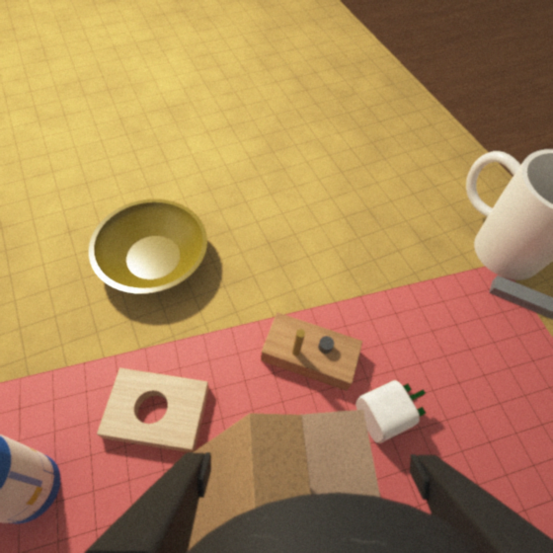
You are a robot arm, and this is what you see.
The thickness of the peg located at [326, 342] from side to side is 0.013 meters.
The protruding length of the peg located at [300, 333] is 0.040 meters.
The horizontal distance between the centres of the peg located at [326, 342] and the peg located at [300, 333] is 0.026 meters.
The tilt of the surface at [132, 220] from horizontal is 43 degrees.
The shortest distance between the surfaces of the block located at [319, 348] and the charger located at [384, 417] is 0.013 meters.
